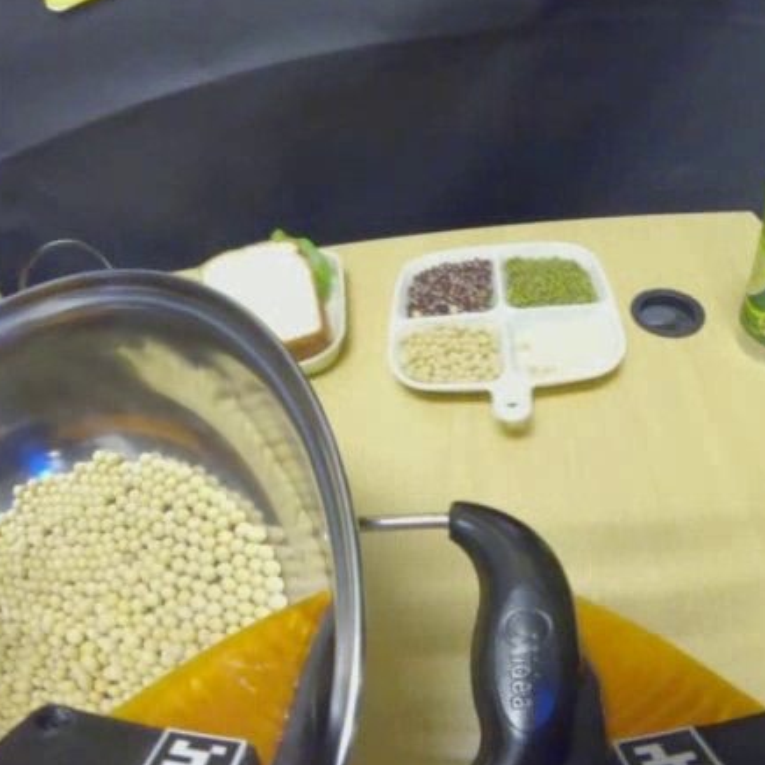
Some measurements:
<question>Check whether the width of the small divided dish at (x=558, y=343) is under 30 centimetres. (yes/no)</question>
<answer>Yes</answer>
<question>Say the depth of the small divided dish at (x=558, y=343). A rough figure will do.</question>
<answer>37 centimetres</answer>
